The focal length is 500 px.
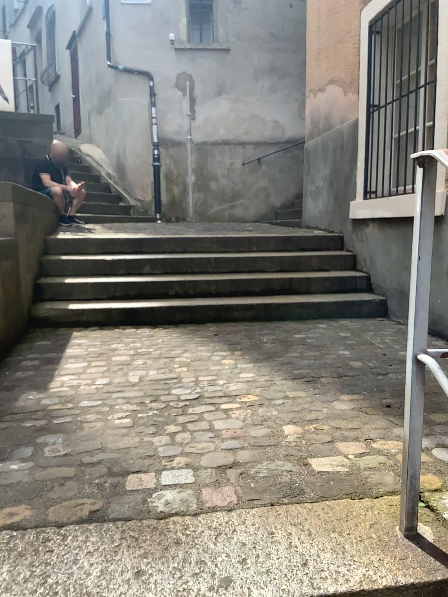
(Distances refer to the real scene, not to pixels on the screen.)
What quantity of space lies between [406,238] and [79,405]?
2.56 metres

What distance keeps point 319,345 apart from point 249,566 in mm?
2052

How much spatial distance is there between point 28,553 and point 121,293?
286 centimetres

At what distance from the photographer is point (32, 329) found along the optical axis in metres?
3.44

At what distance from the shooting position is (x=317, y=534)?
1.21 m

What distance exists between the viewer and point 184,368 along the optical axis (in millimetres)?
2617

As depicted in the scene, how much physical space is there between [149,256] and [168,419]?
2.70 meters

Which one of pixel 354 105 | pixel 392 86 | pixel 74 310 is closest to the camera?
pixel 74 310

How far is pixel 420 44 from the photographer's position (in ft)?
12.0

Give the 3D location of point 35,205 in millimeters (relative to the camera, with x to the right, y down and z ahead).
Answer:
(-1332, -615, 3555)

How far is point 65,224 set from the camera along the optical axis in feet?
16.0

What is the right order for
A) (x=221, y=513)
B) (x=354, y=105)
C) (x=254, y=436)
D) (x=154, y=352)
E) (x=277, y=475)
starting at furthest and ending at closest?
1. (x=354, y=105)
2. (x=154, y=352)
3. (x=254, y=436)
4. (x=277, y=475)
5. (x=221, y=513)

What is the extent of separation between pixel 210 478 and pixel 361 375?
1.22 metres

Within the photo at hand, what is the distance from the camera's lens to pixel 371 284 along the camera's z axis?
13.9 ft

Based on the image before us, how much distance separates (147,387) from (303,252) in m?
2.77

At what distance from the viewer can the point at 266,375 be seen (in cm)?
249

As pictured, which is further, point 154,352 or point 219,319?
point 219,319

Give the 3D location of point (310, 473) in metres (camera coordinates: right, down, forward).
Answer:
(0.26, 0.55, 1.51)

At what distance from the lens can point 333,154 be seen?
4789 millimetres

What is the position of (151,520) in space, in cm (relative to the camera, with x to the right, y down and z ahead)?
(-18, 58, 128)

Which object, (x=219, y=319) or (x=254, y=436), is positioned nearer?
(x=254, y=436)

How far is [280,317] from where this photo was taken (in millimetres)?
3797

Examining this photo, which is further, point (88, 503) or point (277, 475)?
point (277, 475)
